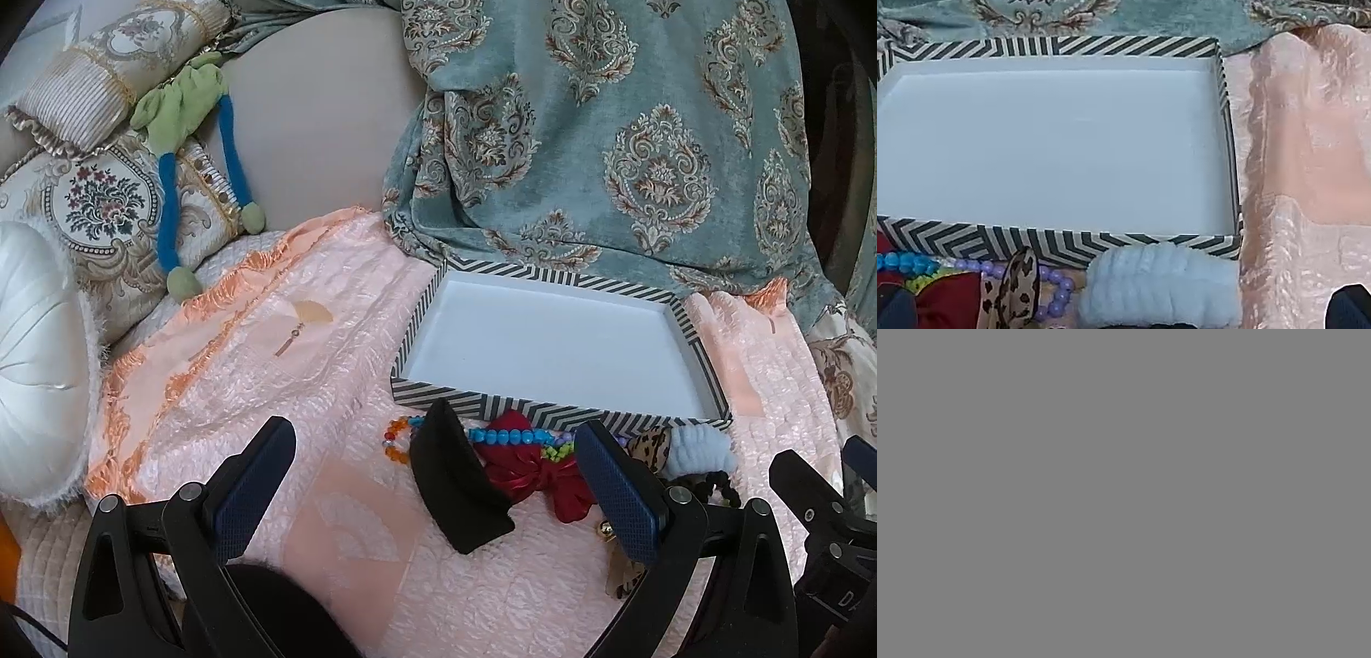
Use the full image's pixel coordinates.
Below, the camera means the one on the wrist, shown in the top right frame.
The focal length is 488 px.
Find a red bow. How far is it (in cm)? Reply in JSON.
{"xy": [941, 322], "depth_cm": 24.2}
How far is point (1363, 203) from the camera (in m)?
0.311
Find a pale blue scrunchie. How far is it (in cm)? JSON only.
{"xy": [1160, 292], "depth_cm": 23.3}
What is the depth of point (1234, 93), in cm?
41.6
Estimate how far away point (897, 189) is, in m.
0.349
